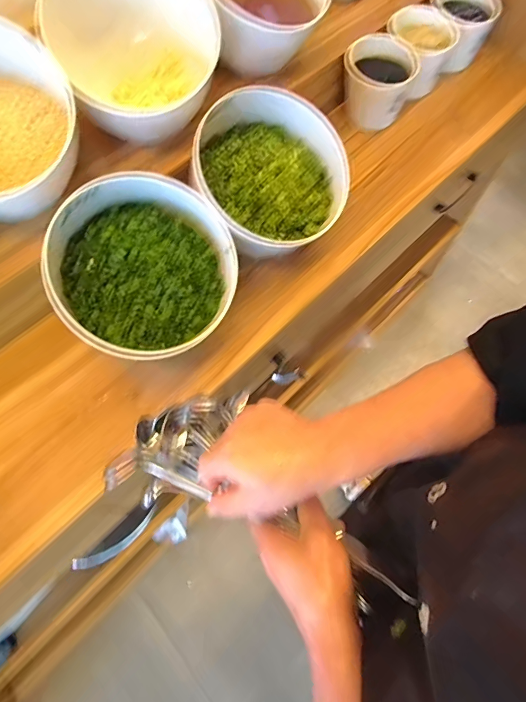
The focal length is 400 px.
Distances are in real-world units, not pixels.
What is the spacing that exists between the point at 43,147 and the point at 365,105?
520mm

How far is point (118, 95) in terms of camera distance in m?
0.595

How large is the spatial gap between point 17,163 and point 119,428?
34.9 cm

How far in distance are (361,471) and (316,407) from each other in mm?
1038

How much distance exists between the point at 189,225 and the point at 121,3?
310 mm

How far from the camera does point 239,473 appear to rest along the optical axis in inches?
11.51

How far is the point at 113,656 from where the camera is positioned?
110.8cm

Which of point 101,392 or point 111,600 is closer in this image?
point 101,392

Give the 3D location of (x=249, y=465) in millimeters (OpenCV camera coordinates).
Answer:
(-10, 81, 288)

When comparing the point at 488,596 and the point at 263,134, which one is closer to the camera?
the point at 488,596

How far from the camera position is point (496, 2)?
0.694 m

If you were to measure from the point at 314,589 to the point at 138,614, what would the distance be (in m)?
1.068

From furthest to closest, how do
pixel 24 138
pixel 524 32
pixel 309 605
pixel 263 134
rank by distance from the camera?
pixel 524 32, pixel 263 134, pixel 24 138, pixel 309 605

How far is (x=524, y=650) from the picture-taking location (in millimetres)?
155

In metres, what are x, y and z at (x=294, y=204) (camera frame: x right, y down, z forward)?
(0.043, -0.205, 0.545)

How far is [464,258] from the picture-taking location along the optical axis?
1.535 meters

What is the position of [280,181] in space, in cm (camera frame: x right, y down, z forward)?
(2.4, -23.5, 54.0)

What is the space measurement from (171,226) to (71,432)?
0.969 ft

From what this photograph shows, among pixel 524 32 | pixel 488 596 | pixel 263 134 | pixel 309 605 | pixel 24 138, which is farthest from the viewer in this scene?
pixel 524 32

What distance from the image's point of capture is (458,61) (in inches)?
29.45

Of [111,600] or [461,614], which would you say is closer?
[461,614]

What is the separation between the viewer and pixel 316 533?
0.323m

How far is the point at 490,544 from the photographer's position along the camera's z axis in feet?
0.613
